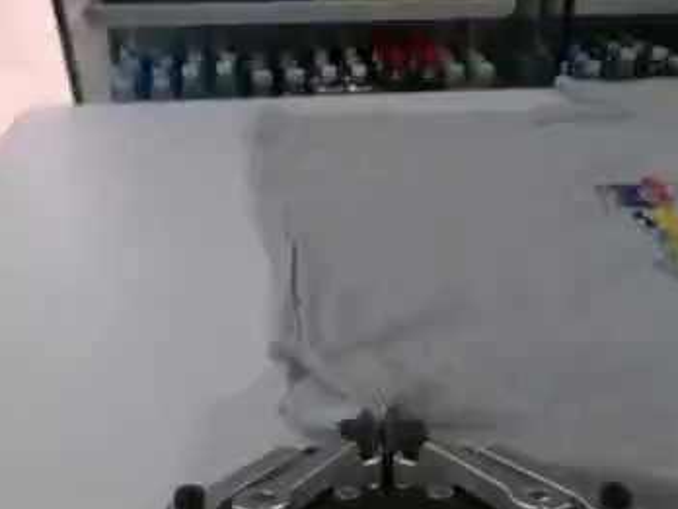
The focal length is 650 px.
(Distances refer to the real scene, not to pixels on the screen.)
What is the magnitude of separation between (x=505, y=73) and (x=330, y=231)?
3.869ft

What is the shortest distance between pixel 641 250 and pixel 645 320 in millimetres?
80

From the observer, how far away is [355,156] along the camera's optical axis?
21.72 inches

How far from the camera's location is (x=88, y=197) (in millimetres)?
492

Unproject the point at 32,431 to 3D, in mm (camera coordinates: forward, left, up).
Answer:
(302, 145, -84)

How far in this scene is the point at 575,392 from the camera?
0.322m

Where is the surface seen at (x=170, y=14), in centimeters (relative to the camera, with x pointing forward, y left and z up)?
(128.1, 33.2, 47.3)

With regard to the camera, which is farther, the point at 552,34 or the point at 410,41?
the point at 410,41

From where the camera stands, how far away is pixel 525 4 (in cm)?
135.9

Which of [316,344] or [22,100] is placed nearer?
[316,344]

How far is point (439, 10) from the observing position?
4.439ft

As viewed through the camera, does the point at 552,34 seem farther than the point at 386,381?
Yes

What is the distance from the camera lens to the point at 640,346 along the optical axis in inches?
13.85

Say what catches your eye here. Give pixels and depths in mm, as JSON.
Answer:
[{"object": "shirt", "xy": [556, 297], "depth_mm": 390}]

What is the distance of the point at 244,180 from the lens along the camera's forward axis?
518 millimetres

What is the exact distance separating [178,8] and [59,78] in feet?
2.745

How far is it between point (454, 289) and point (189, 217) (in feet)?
0.659

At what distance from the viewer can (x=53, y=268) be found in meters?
0.415
